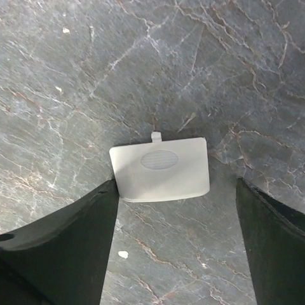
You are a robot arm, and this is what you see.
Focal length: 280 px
**Question:** Looking at the picture, what's the actual width of the cover located at (x=161, y=169)? No need to be exact.
**Answer:** 0.05 m

**Question:** From where this photo was taken, how far away is the cover located at (x=161, y=169)? No need to be exact.
**Answer:** 0.14 m

